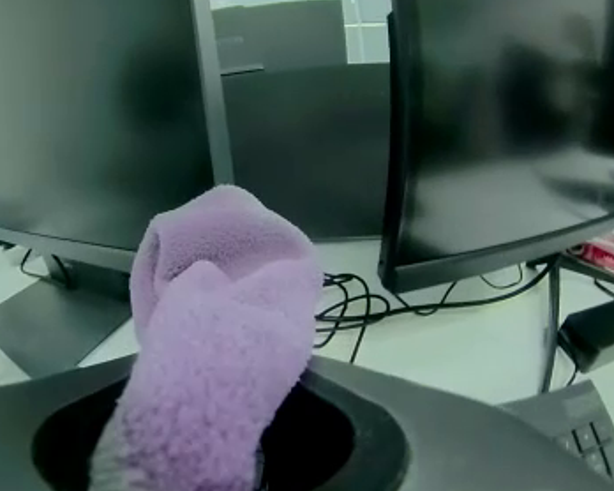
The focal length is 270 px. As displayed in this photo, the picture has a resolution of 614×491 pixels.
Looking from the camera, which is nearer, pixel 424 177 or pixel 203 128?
pixel 203 128

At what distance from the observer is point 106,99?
97mm

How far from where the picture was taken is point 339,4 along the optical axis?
45.3 centimetres

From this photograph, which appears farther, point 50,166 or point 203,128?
point 50,166

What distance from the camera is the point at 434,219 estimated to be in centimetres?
13.9

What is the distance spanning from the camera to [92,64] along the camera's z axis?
88 mm

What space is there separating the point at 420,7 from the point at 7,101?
277 mm

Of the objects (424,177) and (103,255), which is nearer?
(424,177)

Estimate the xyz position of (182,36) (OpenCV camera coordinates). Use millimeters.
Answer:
(-46, -87, 82)

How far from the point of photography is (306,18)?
1.489ft

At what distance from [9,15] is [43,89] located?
78 mm

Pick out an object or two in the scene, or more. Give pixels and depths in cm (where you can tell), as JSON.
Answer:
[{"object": "monitor", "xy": [80, 101], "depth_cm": 9.9}, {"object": "cloth", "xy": [212, 366]}]

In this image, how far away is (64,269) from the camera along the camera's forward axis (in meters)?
0.252

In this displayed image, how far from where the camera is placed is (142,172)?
115 mm

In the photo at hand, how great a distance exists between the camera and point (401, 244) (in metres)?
0.145

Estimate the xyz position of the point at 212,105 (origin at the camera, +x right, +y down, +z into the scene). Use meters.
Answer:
(-0.038, -0.061, 0.101)

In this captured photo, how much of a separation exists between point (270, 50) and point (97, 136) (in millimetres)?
499

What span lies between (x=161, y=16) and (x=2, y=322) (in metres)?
0.404
